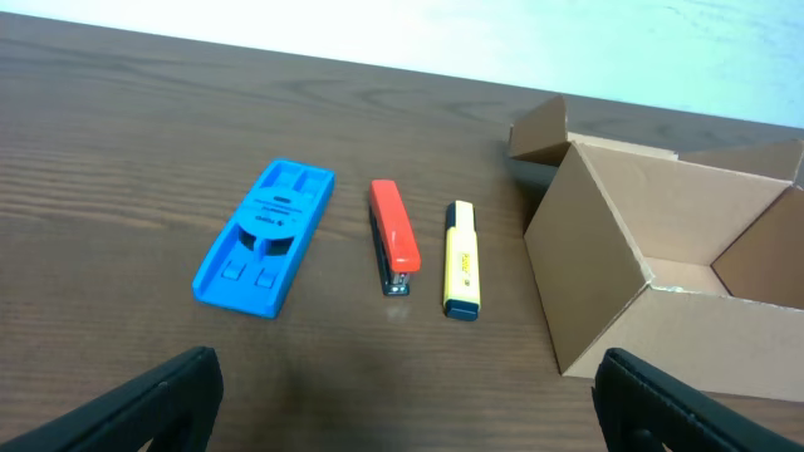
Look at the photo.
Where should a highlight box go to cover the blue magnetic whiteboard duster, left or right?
Left
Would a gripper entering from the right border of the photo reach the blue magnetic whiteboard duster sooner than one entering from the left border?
No
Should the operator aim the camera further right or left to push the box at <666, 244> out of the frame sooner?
Left
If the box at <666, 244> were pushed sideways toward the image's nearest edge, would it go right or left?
Right
